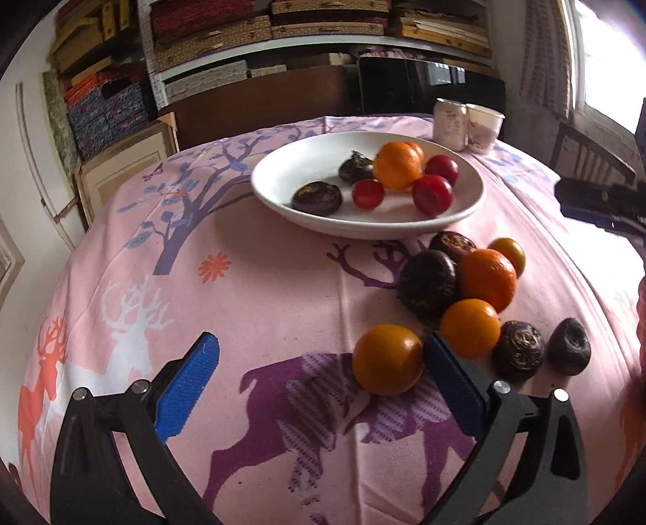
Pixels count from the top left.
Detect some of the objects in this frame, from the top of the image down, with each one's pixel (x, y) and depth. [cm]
silver can: [451, 119]; 32.2 cm
white cup: [485, 125]; 30.6 cm
red round fruit: [442, 165]; 22.5 cm
orange fruit: [397, 166]; 19.2 cm
dark dried fruit: [358, 167]; 25.1 cm
white plate: [274, 180]; 26.8 cm
red round fruit: [368, 194]; 21.2 cm
red round fruit: [432, 195]; 19.3 cm
dark dried fruit: [317, 198]; 21.3 cm
dark dried fruit: [456, 245]; 16.8 cm
orange fruit: [509, 248]; 14.4 cm
orange fruit: [487, 275]; 12.4 cm
dark dried fruit: [427, 286]; 14.0 cm
orange fruit: [471, 327]; 11.0 cm
dark dried fruit: [519, 353]; 10.2 cm
orange fruit: [386, 360]; 10.5 cm

